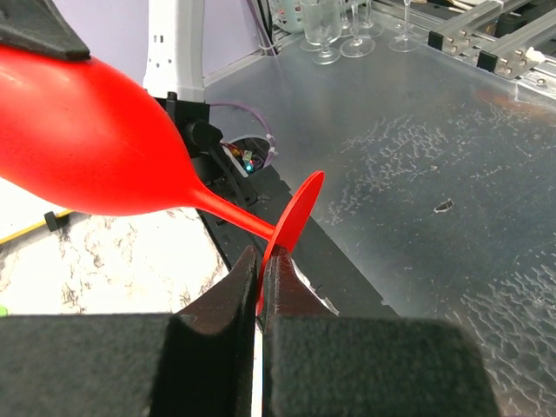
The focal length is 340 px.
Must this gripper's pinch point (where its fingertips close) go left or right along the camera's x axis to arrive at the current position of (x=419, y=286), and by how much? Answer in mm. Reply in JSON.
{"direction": "right", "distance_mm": 153}

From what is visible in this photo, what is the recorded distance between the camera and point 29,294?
47.2 centimetres

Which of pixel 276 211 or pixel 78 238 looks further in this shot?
pixel 78 238

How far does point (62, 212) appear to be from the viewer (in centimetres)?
52.5

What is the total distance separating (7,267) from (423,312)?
589 millimetres

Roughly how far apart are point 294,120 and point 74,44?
0.446m

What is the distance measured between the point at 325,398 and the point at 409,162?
1.566 ft

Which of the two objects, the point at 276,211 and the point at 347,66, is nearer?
the point at 276,211

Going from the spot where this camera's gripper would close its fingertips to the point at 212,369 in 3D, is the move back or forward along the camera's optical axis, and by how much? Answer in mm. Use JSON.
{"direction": "back", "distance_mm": 99}

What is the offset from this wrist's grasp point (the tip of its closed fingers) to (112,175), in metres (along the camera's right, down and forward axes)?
(-0.071, -0.036, 0.007)

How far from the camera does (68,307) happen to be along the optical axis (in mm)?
443

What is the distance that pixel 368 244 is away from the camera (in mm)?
402

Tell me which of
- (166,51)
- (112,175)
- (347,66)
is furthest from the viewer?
(347,66)

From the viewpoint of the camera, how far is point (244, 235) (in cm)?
45.2

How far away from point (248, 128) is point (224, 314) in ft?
1.792

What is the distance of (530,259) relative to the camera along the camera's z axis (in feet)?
1.145

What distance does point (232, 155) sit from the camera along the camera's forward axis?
21.37 inches

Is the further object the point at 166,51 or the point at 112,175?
the point at 166,51

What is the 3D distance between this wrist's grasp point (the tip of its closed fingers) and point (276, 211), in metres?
0.312

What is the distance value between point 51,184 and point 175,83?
0.275 meters

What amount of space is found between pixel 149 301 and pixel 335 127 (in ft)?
1.218

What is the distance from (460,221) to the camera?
0.393 m

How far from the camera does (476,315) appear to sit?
1.076 feet

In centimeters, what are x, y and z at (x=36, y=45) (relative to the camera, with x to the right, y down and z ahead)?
(-10.7, -7.4, 14.8)

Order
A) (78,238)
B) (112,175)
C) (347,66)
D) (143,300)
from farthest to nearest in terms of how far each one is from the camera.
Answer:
(347,66) > (78,238) > (143,300) > (112,175)

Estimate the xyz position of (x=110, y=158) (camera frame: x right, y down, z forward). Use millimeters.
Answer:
(-77, -25, 153)

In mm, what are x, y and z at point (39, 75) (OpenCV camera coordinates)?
(-106, -60, 147)
